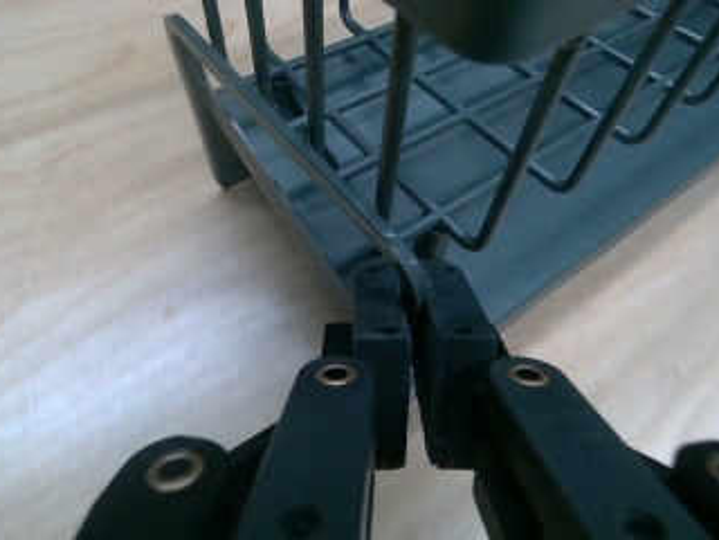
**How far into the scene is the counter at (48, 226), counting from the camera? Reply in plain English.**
15.1 cm from the camera.

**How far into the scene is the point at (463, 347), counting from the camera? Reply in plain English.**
7.3 cm from the camera.

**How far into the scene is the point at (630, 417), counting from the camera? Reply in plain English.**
14.3 cm from the camera.

